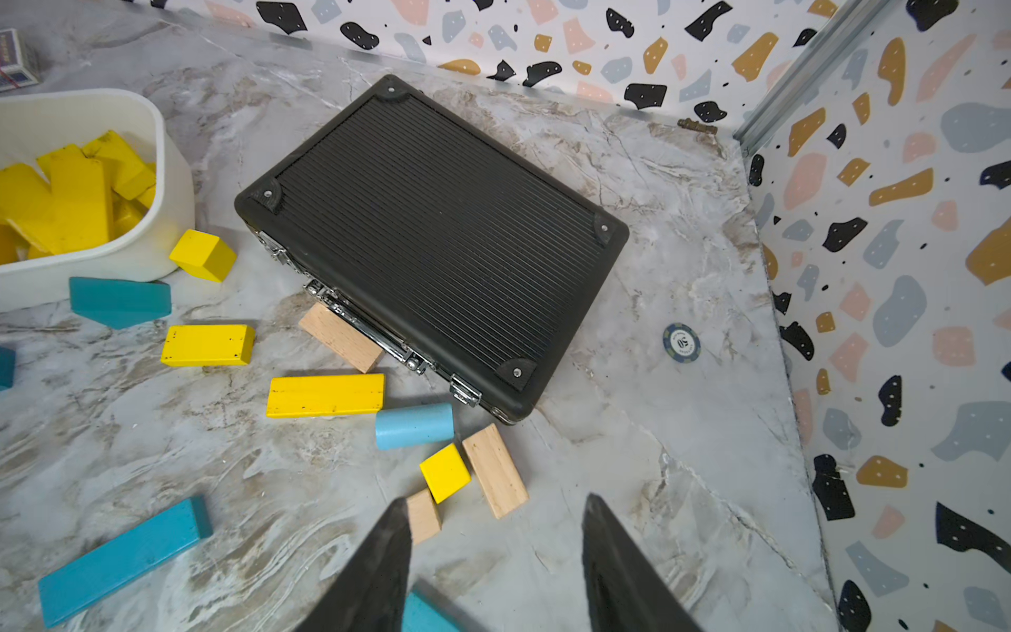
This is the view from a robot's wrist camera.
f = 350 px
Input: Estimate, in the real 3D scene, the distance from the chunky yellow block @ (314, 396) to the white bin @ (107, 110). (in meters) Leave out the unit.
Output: 0.31
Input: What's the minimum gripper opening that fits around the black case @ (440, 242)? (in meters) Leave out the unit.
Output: 0.29
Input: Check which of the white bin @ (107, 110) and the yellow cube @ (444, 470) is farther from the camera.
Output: white bin
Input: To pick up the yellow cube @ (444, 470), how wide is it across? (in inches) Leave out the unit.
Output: 1
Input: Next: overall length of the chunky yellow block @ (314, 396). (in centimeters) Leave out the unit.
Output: 9
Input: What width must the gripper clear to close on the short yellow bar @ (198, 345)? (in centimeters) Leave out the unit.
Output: 3
